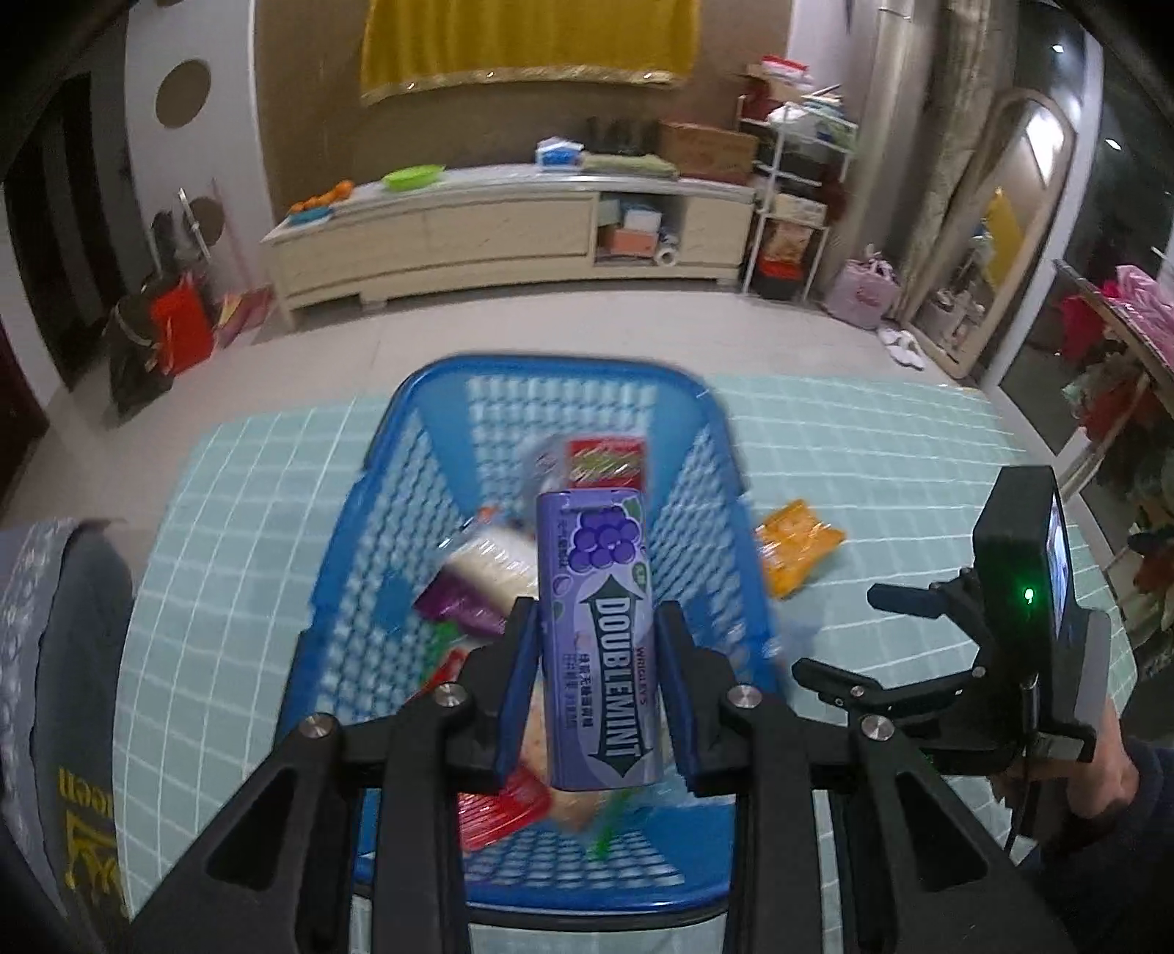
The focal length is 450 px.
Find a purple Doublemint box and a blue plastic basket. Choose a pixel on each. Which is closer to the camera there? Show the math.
Purple Doublemint box: at (599, 639), depth ~ 10.1 cm
Blue plastic basket: at (367, 602), depth ~ 17.8 cm
Comparison: 10.1 < 17.8
Closer to the camera: purple Doublemint box
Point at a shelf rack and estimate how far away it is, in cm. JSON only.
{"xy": [793, 191], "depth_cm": 123.6}
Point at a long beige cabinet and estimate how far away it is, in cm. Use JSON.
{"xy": [478, 235], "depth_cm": 123.5}
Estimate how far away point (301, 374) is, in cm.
111.7
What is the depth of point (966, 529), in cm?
34.8
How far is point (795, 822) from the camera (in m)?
0.046
